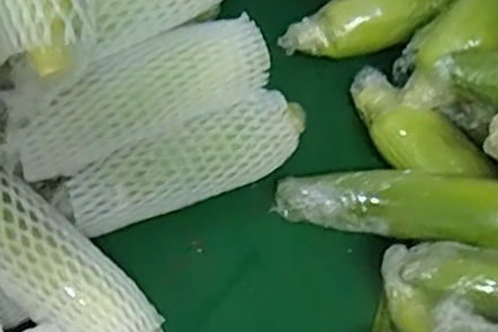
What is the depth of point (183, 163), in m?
0.52
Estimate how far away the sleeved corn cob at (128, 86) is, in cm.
51.1
